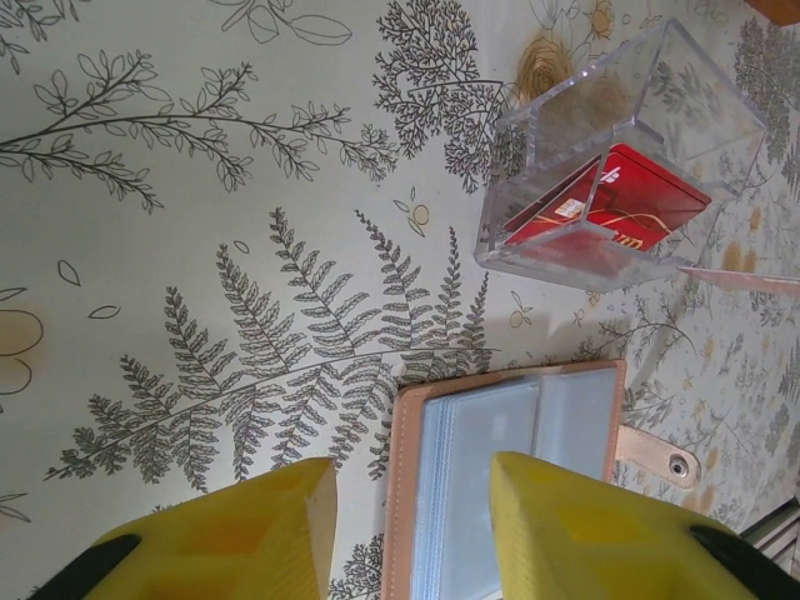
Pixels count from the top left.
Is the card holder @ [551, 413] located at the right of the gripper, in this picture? yes
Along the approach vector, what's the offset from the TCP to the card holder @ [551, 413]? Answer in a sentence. Along where the gripper points, the separation between its tips and the card holder @ [551, 413] is 4.6 inches.
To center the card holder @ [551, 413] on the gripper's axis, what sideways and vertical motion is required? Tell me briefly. Go 2.7 inches right and 3.1 inches down.
